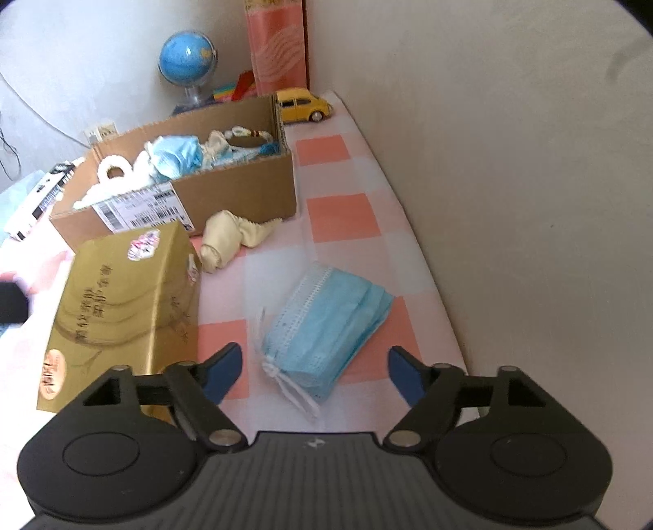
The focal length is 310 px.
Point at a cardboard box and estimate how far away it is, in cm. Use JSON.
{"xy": [257, 190], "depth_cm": 23.1}
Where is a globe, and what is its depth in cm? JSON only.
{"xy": [189, 58], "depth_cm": 74.6}
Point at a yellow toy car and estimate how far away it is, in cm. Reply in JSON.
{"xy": [300, 105], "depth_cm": 35.8}
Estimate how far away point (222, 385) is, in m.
0.10
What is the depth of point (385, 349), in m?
0.19
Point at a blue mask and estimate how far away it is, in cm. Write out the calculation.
Location: (334, 310)
Opposite edges: (284, 307), (354, 356)
Apparent size = √((354 - 284)² + (356 - 307)²) = 85 px
True size ≈ 5.0 cm
Depth = focal length · true size / apparent size = 310 · 5.0 / 85 = 18.2 cm
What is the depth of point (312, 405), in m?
0.17
